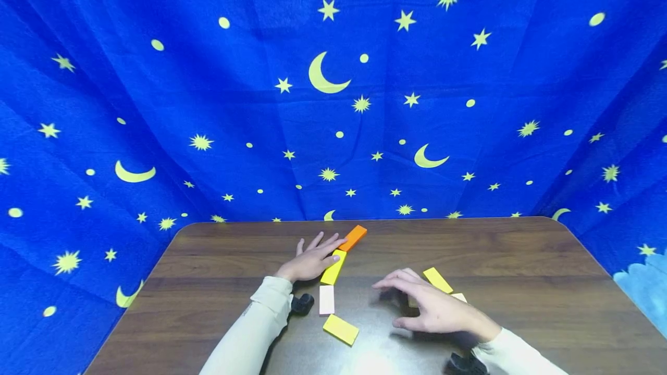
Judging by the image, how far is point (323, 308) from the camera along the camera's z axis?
0.480 metres

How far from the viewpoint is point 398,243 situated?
60.7 cm

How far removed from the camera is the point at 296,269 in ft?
1.572

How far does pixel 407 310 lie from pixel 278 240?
340 millimetres

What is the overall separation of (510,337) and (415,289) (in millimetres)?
138

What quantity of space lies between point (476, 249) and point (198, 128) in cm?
66.2

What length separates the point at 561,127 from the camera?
470 millimetres

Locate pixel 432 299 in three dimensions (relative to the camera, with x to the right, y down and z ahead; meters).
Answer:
(0.152, 0.195, 0.385)

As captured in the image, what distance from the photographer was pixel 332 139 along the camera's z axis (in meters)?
0.498

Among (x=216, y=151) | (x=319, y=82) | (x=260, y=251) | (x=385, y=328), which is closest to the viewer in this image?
(x=319, y=82)

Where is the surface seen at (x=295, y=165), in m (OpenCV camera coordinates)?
(-0.088, -0.053, 0.542)

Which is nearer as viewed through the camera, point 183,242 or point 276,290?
point 276,290

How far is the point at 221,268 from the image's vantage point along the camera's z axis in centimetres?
57.7

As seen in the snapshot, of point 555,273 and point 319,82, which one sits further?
point 555,273

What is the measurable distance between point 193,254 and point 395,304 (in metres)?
0.491

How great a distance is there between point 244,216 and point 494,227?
0.648 metres

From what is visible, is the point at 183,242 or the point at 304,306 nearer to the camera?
the point at 304,306

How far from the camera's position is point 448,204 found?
612 millimetres

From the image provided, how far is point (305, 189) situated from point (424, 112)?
1.033 feet

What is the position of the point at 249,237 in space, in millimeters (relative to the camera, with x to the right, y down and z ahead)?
(-225, 145, 641)

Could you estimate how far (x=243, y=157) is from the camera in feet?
1.721

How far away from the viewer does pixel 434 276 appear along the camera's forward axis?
515 millimetres

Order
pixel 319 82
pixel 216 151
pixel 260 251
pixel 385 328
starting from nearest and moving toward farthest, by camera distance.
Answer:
pixel 319 82 → pixel 385 328 → pixel 216 151 → pixel 260 251
